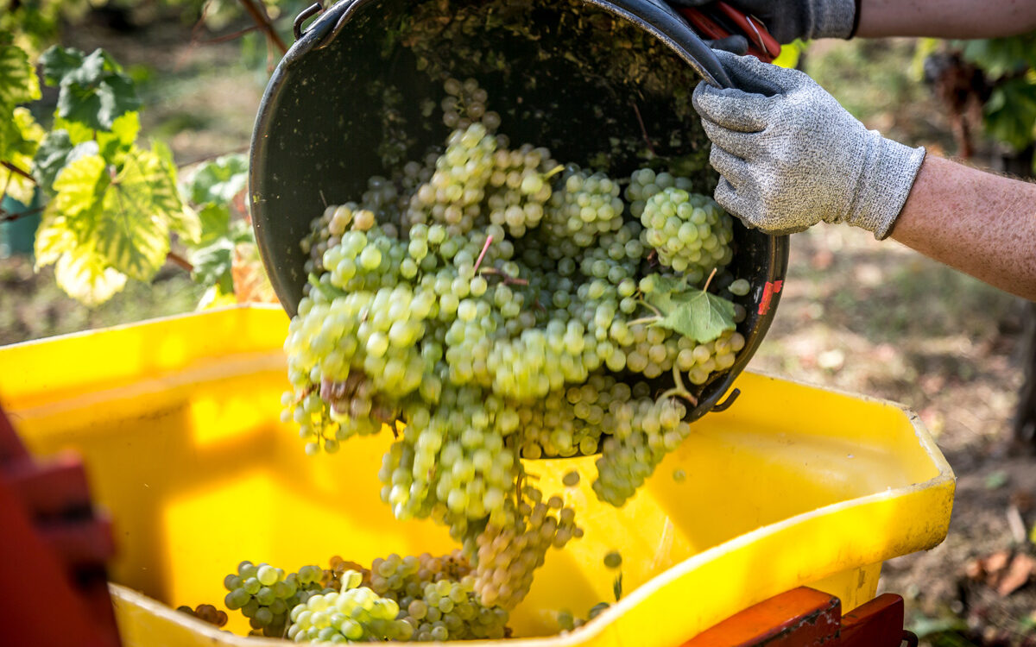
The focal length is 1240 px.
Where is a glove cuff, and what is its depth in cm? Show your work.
Position in the image: (884, 185)
Edges: (867, 229), (900, 143)
Size in pixels = √((900 − 867)² + (229 − 143)²) = 92 px
Real size ≈ 6.4 cm
Distance = focal length × real size / size in pixels = 1240 × 6.4 / 92 = 86.3 cm
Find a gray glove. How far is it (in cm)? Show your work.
Position in the image: (799, 153)
Edges: (695, 97), (900, 209)
Size in pixels = √((900 − 695)² + (209 − 97)²) = 234 px
Real size ≈ 15.6 cm
Distance = focal length × real size / size in pixels = 1240 × 15.6 / 234 = 82.7 cm
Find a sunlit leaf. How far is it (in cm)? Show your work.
Position in the image: (136, 217)
Edges: (130, 276), (144, 150)
Size in pixels = √((144 − 130)² + (276 − 150)²) = 127 px
Real size ≈ 12.1 cm
Distance = focal length × real size / size in pixels = 1240 × 12.1 / 127 = 118.1 cm
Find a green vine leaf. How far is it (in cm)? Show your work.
Position in the image: (113, 222)
Edges: (59, 278), (171, 166)
Size in pixels = √((171 − 59)² + (278 − 166)²) = 158 px
Real size ≈ 15.0 cm
Distance = focal length × real size / size in pixels = 1240 × 15.0 / 158 = 117.7 cm
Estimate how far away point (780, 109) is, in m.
0.809
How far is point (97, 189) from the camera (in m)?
1.167
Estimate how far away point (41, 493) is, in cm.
56.5
